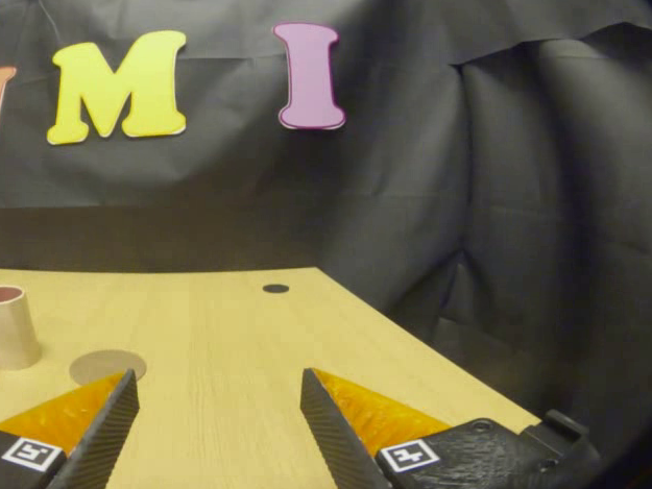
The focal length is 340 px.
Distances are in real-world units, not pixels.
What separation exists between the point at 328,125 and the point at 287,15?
0.347 m

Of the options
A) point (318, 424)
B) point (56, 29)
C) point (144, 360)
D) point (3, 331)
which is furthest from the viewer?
point (56, 29)

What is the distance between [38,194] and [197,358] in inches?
22.93

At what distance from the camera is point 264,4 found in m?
0.613

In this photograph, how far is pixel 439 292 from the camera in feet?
2.764

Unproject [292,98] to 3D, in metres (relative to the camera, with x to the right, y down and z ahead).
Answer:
(-0.053, -0.345, 0.639)

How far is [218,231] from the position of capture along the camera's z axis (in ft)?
2.213

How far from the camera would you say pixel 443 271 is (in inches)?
32.76

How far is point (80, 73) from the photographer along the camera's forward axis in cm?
51.6

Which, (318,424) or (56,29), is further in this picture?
(56,29)

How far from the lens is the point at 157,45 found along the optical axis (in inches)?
21.95

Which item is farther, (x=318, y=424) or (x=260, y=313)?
(x=260, y=313)

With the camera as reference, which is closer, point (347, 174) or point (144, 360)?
point (144, 360)

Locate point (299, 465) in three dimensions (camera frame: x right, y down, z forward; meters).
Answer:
(-0.003, 0.193, 0.206)

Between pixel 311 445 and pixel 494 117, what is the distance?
0.802m

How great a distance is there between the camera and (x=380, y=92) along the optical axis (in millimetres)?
707

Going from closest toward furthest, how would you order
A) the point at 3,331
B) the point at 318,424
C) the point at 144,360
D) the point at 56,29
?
the point at 318,424 → the point at 3,331 → the point at 144,360 → the point at 56,29

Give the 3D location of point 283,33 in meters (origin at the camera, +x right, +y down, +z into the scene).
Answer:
(-0.057, -0.534, 0.612)

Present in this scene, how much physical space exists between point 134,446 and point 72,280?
20.03 inches

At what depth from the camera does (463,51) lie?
0.680 m

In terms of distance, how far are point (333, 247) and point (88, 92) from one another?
695 millimetres

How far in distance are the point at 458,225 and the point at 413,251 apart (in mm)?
150

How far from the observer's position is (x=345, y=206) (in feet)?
2.421
